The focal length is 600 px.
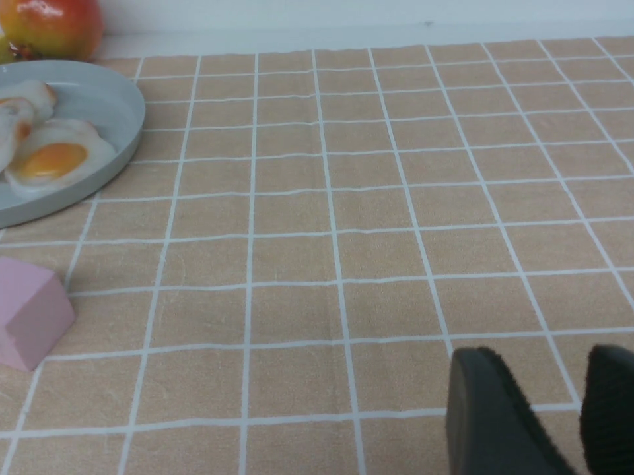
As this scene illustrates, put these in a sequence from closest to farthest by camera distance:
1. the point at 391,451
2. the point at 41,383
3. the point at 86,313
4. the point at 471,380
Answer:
the point at 471,380, the point at 391,451, the point at 41,383, the point at 86,313

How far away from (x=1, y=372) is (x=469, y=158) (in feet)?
0.982

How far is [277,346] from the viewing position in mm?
284

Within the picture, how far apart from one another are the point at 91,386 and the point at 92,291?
0.199 feet

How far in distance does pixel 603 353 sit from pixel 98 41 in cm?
48.4

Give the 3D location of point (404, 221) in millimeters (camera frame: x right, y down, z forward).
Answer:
(51, -9, 352)

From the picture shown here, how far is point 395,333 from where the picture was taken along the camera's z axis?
29.0 cm

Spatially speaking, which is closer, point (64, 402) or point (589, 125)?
point (64, 402)

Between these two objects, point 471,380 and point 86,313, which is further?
point 86,313

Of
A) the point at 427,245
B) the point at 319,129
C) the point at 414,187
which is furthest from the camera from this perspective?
the point at 319,129

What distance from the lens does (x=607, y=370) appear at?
102mm

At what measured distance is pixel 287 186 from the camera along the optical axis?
1.241ft

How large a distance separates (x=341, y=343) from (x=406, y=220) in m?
0.100

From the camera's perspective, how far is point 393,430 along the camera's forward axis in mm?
252

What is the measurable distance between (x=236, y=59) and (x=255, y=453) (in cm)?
36.1

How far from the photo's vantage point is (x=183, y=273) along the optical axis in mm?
320

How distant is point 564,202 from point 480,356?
0.289 metres

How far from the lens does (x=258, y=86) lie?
1.554 feet

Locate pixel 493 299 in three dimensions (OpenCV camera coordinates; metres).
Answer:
(0.090, 0.031, 0.307)

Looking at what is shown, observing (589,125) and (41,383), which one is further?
(589,125)

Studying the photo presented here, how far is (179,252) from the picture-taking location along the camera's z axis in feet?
1.092

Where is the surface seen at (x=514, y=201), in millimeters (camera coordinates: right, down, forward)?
(119, -22, 365)

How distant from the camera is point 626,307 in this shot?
0.989 ft
